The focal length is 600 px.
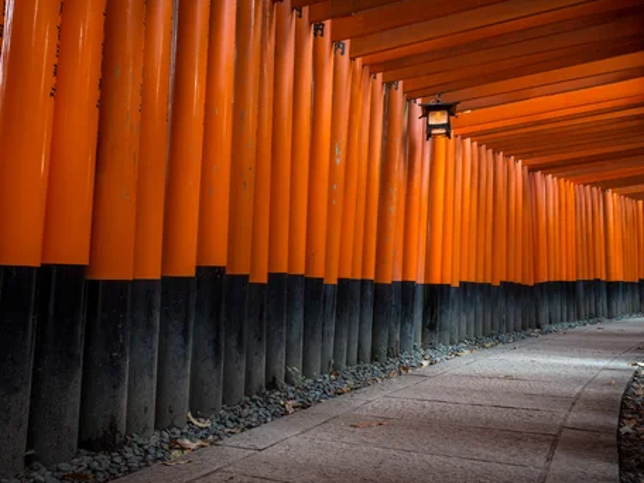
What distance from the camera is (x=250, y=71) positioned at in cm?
506

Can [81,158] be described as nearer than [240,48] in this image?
Yes

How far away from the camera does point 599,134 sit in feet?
36.6

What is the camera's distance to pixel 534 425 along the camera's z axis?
4430 millimetres

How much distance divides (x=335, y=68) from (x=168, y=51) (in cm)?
298

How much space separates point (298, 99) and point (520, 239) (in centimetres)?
817

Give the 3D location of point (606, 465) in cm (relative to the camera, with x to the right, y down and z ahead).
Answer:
(163, 128, 342)

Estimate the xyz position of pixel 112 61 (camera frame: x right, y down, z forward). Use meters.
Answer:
(-1.27, -1.09, 3.67)

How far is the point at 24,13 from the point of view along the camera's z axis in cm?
313

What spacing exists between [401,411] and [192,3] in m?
3.52

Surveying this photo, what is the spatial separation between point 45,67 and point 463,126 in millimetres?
7871

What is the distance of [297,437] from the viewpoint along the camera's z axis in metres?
4.06

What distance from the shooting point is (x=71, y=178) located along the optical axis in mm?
3370

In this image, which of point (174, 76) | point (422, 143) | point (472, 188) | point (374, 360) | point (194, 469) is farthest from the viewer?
point (472, 188)

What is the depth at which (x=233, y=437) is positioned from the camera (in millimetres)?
4072

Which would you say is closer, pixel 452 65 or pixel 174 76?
pixel 174 76

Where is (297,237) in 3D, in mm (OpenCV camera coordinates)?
(-237, -35, 5822)

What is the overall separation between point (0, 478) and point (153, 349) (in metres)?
1.13

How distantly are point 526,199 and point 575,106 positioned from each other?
13.8 feet

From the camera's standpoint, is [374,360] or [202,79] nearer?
[202,79]

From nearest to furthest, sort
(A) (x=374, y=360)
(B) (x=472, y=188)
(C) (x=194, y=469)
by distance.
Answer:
(C) (x=194, y=469) → (A) (x=374, y=360) → (B) (x=472, y=188)

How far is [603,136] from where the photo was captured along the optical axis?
11240mm

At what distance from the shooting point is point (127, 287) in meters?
3.72
